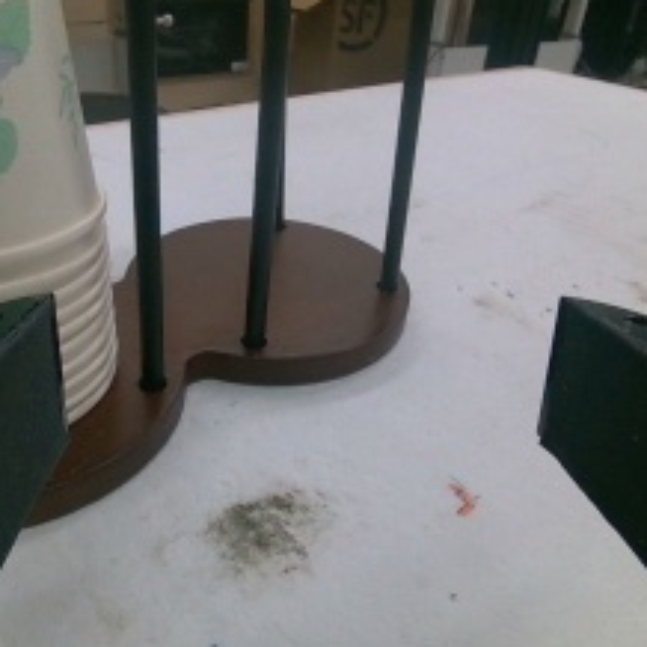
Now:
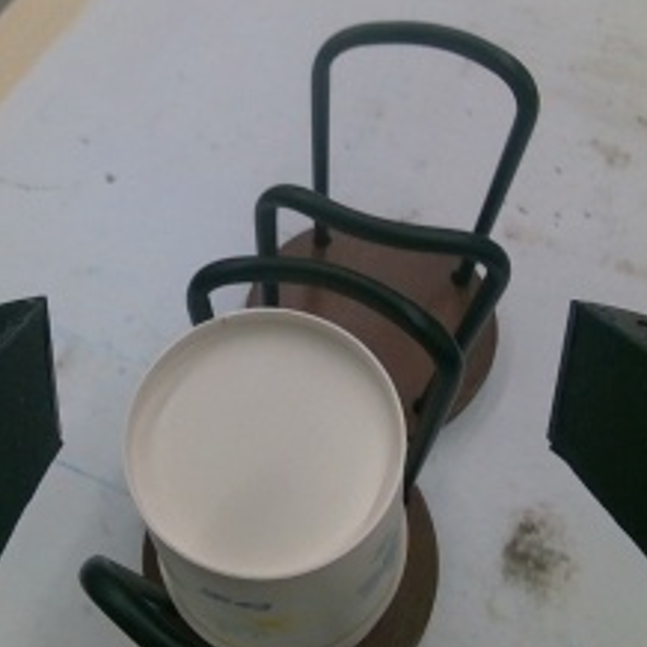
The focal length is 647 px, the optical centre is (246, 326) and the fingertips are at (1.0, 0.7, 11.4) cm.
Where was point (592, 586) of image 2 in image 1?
[308, 599]
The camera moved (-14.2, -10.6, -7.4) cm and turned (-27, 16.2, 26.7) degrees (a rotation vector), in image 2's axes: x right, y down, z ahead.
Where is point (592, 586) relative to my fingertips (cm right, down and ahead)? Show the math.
Same point in image 1: (308, 599)
Lens distortion: small
Corrected for the turn = (308, 599) rotated by (27, -16.2, -26.7) degrees = (169, 277)
Disparity in x = 169 - 592 = -423 px
Pixels from centre = 169 - 246 = -77 px
Depth = (focal length * move right - pixels from centre * move ahead) / disparity = (647 * (-14.2) - (-77) * (-7.4)) / (-423) = (-9187.4 - 569.8) / (-423) = -9757.2 / (-423) = 23.1 cm
Right of the camera: about 12.5 cm
Down from the camera: about 9.4 cm
From the fingertips = (right, down, depth) - fingertips = (12.5, 9.4, 23.1) - (1.0, 0.7, 11.4) = (11.5, 8.7, 11.7) cm
Between the fingers? no
